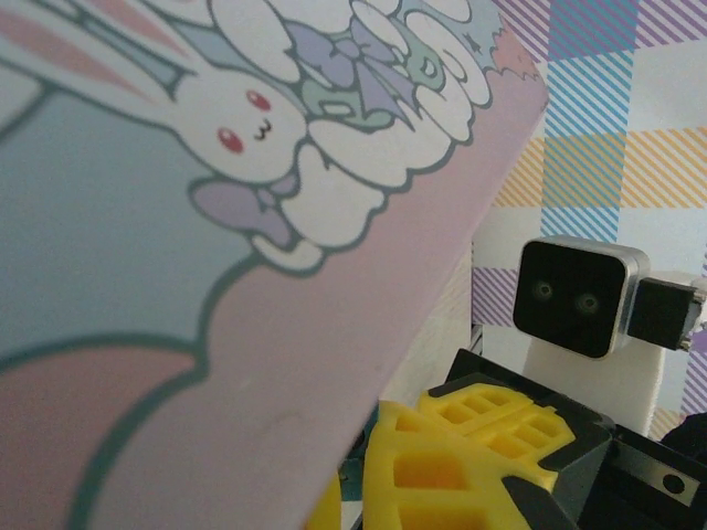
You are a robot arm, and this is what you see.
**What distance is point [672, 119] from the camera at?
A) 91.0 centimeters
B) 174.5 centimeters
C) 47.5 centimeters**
C

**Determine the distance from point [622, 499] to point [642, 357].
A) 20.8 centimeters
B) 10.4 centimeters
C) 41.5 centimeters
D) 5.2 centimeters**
D

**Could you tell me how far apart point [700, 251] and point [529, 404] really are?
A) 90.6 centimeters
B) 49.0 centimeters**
B

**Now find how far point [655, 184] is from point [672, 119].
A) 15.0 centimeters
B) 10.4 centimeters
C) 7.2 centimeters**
C

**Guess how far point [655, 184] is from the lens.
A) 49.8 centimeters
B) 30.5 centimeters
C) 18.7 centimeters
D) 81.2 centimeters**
A

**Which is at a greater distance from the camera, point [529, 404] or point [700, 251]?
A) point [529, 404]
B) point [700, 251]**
B

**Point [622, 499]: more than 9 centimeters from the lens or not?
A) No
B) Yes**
B

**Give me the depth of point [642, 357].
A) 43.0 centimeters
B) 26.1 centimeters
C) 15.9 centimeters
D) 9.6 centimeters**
C

